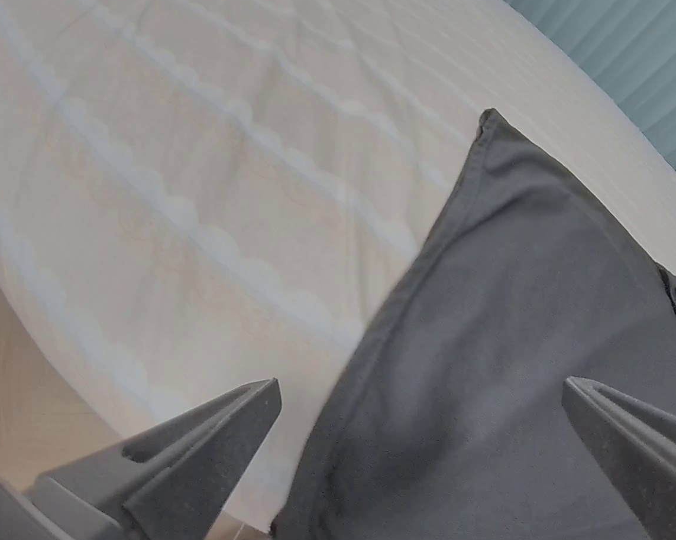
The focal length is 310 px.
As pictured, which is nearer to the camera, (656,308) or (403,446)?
(403,446)

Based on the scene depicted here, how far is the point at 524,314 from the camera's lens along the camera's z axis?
196 mm

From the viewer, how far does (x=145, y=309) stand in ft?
0.47

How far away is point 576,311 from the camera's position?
0.21m

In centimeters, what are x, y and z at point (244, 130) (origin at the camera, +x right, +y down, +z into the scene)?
(-6.6, -9.1, 19.5)

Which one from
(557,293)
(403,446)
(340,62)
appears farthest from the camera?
(340,62)

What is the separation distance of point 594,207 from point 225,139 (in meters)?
0.41

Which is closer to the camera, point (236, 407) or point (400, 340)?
point (236, 407)

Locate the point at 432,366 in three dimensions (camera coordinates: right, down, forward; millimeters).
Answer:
(51, 56, 165)

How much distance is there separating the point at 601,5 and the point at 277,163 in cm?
161.6

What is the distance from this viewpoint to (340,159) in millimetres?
209

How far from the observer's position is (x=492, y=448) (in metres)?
0.15

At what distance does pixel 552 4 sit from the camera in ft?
2.71

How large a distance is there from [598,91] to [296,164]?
3.877 feet

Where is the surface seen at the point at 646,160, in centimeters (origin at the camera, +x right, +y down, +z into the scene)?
(89.2, -31.2, 57.3)

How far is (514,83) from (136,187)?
0.51 metres

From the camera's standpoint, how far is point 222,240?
16.6 cm

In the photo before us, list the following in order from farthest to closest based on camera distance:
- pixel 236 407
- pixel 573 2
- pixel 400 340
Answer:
pixel 573 2, pixel 400 340, pixel 236 407

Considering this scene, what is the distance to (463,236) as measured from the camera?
20.9 centimetres

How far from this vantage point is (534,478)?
0.483ft

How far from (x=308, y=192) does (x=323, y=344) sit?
9.3 cm

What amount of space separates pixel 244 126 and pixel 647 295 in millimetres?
476
